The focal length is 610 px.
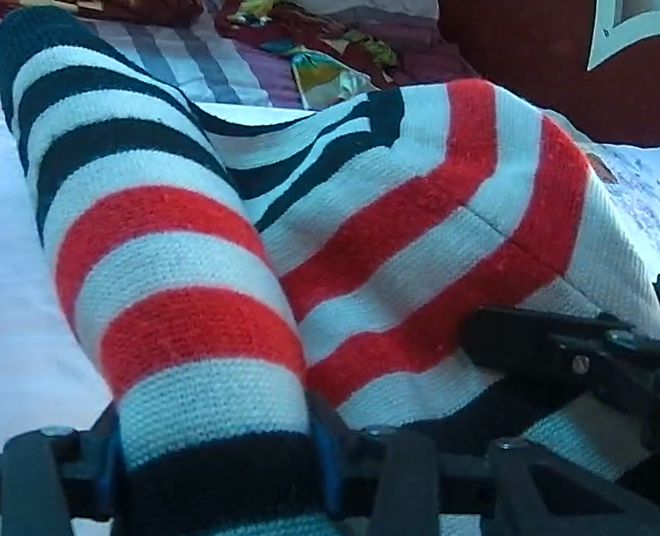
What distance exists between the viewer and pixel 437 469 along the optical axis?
0.317 ft

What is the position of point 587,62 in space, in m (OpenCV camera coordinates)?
(0.604, -0.455, 1.230)

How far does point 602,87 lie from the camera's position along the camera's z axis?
121.1 cm

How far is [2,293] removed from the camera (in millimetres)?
241

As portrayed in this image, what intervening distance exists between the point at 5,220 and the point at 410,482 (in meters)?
0.25

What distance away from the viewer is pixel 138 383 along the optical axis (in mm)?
105

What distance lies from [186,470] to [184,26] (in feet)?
3.81

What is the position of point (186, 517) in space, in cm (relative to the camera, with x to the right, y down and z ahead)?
(-2.3, 4.2, 9.3)

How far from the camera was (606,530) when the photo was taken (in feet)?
0.23

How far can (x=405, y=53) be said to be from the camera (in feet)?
4.46

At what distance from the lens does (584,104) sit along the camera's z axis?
125.4 centimetres

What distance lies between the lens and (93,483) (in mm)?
89

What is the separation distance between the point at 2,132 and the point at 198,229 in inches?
9.83

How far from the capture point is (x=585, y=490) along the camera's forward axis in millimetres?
85

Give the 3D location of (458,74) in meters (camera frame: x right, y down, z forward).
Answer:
(0.324, -0.464, 1.391)
